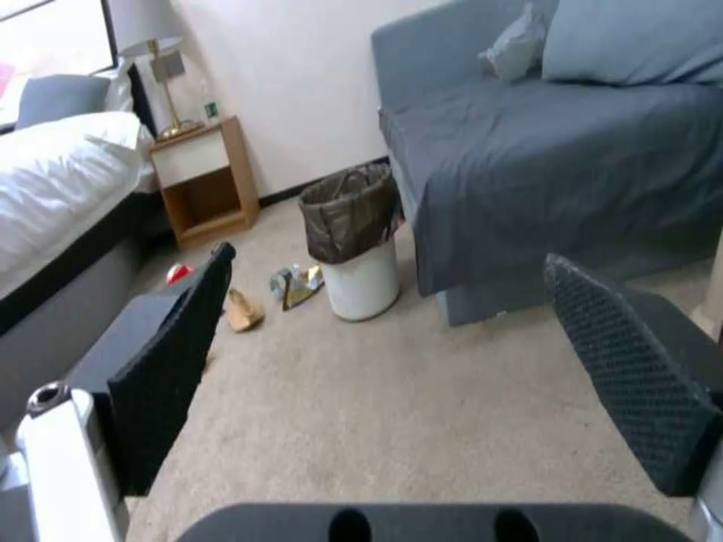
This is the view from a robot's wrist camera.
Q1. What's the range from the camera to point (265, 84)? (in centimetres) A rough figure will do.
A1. Roughly 201 cm.

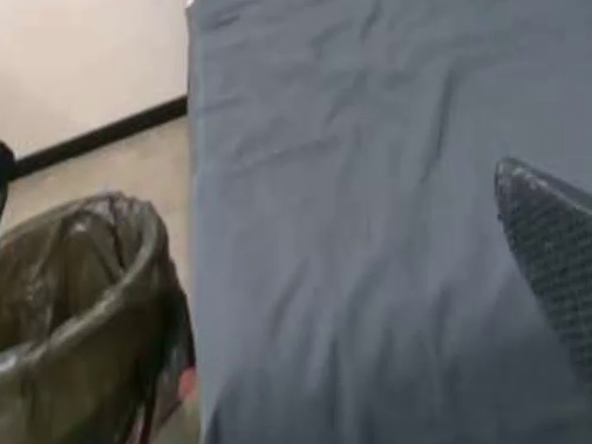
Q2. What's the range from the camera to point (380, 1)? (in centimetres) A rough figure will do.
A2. Roughly 83 cm.

